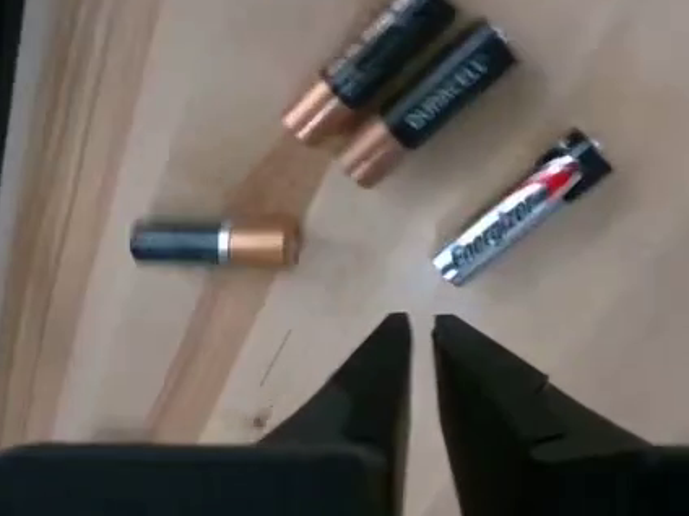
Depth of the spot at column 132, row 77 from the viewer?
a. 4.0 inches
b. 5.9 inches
b.

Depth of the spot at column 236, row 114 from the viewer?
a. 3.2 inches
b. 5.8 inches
b.

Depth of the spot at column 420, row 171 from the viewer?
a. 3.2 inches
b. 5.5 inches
b.

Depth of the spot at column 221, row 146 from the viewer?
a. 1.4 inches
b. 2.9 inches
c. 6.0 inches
c.

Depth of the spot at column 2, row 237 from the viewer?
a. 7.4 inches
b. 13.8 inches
a.

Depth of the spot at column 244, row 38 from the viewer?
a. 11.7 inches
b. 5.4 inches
b.

